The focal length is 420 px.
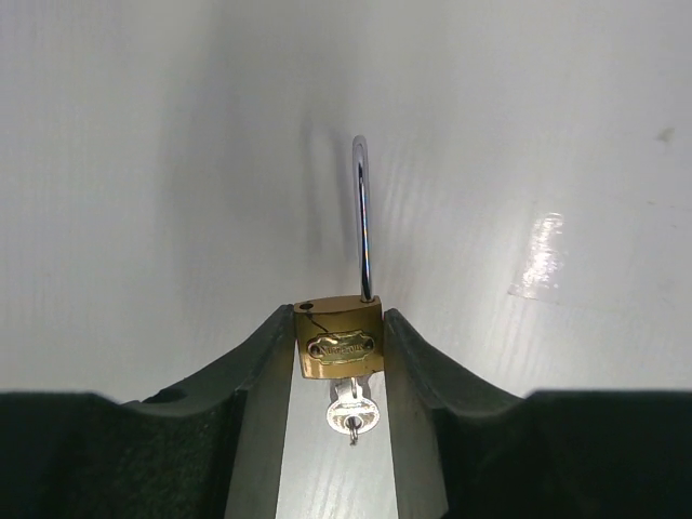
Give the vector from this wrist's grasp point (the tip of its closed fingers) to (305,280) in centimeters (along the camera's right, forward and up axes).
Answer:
(-1.4, 2.2, 1.3)

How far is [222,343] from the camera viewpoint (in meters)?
0.176

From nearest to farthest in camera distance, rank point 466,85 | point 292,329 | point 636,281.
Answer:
point 292,329 → point 466,85 → point 636,281

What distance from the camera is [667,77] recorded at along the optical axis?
15.8 cm

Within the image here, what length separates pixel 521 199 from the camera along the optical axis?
16.7cm

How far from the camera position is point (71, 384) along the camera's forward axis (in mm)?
178

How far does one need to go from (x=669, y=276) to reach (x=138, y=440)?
0.208m

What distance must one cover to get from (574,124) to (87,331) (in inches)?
8.38

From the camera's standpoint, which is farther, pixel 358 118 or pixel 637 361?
pixel 637 361

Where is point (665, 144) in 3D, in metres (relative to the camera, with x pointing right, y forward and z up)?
(0.125, 0.164, 0.048)

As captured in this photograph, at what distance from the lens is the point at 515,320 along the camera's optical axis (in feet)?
0.587

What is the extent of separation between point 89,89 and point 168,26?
37 millimetres

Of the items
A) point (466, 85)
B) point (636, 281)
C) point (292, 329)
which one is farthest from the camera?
point (636, 281)

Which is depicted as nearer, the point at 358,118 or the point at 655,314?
the point at 358,118

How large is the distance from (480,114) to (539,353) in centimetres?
10.4

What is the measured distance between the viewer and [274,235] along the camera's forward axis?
0.166 meters

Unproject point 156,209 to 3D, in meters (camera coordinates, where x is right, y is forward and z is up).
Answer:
(-0.075, 0.162, 0.022)

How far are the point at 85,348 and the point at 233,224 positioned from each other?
83mm

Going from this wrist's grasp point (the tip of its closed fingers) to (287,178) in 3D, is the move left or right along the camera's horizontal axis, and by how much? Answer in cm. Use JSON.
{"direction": "left", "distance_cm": 2.0}

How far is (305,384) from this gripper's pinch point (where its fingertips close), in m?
0.049

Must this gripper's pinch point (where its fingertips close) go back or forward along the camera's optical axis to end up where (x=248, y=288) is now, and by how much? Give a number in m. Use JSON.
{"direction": "forward", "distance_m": 0.022}

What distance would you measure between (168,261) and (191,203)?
0.025 meters

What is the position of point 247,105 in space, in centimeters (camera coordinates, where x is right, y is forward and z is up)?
(-3.8, 15.5, 5.9)

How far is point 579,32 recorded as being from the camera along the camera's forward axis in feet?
0.503

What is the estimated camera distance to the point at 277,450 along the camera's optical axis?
0.111 meters

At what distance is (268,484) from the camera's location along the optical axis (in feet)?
0.326

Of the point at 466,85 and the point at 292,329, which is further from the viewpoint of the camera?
the point at 466,85
